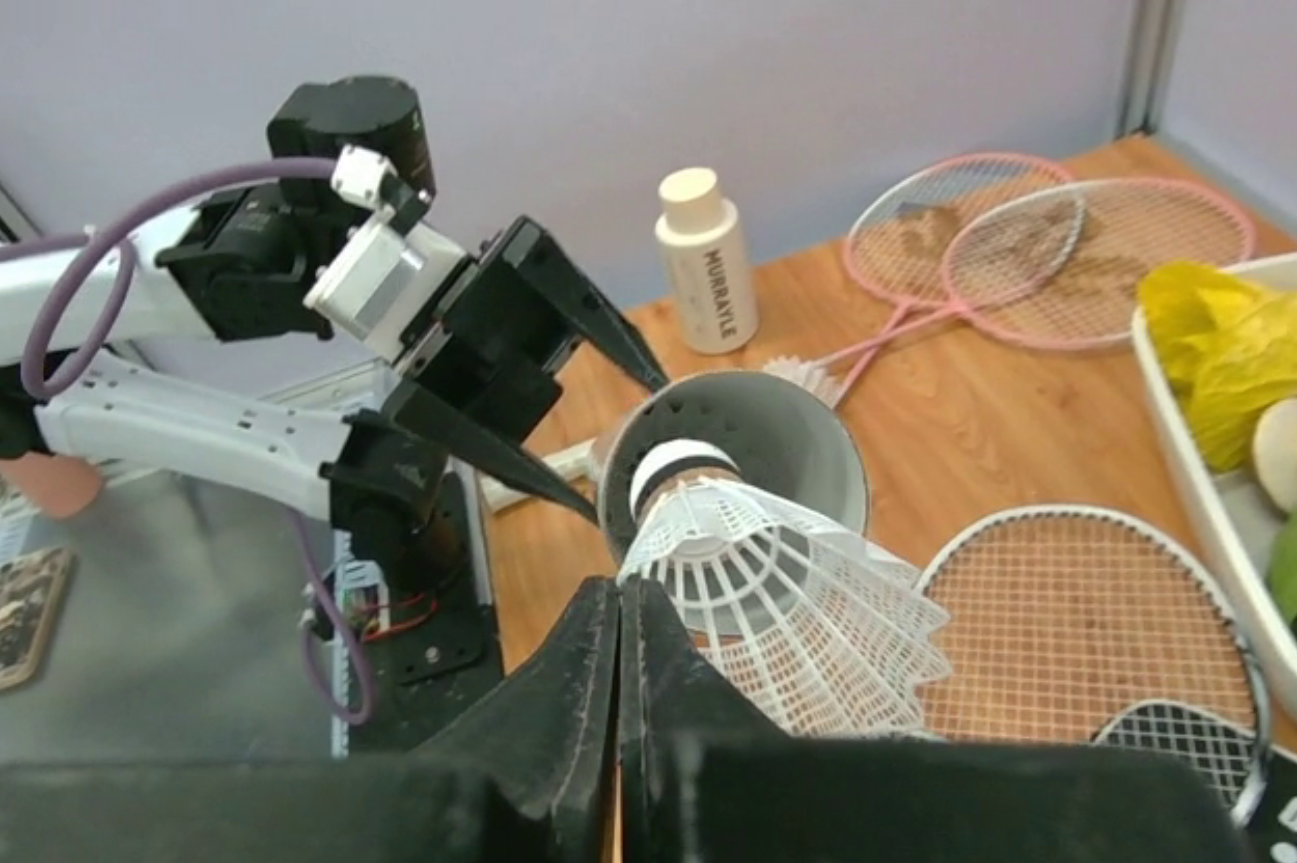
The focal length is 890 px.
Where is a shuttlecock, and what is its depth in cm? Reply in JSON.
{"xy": [810, 621], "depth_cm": 18.1}
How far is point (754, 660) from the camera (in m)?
0.179
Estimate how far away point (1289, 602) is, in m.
0.454
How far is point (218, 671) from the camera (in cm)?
70.7
